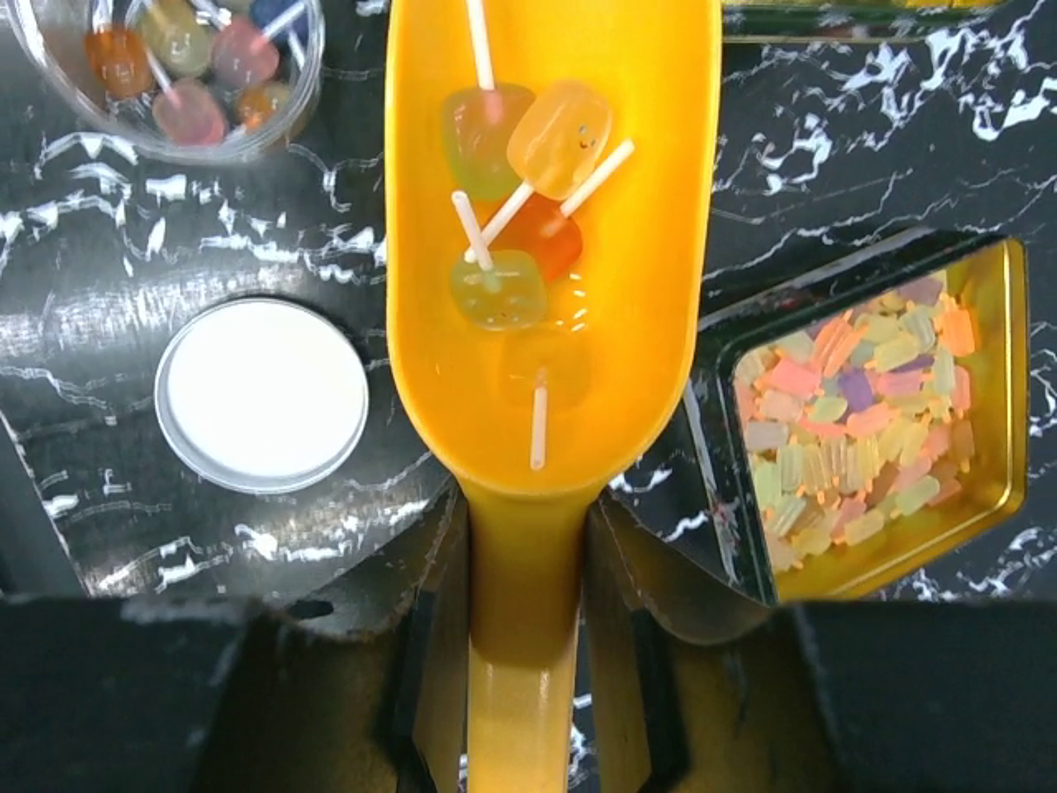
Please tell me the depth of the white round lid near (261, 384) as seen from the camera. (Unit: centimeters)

28.0 cm

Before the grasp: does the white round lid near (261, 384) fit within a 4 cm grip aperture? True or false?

false

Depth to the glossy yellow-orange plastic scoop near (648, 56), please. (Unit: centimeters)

11.3 cm

